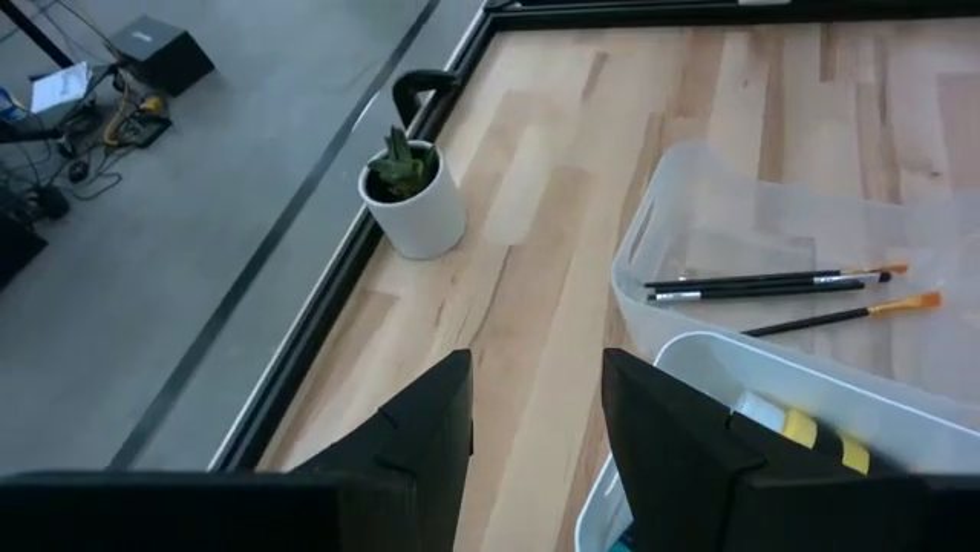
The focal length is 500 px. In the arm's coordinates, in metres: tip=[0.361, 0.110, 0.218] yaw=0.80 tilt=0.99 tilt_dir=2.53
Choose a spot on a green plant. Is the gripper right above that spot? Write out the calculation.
Green plant: pixel (411, 189)
Where the gripper would land: (594, 508)
Offset right in the picture ≈ -0.117 m
Offset up in the picture ≈ 0.244 m
Picture right, in the arm's axes = (cos(yaw), sin(yaw)) = (cos(0.80), sin(0.80)) = (0.697, 0.717)
Picture up, in the arm's axes = (-sin(yaw), cos(yaw)) = (-0.717, 0.697)
Move = offset right · picture right + offset up · picture up = -0.117 · (0.697, 0.717) + 0.244 · (-0.717, 0.697) = (-0.256, 0.086) m
Target = tip + move = (0.361, 0.110) + (-0.256, 0.086) = (0.105, 0.196) m
Distance to move = √((-0.256)² + 0.086²) = 0.270 m
Lined up (within 0.02 m)? 0.270 ≥ 0.02, so no
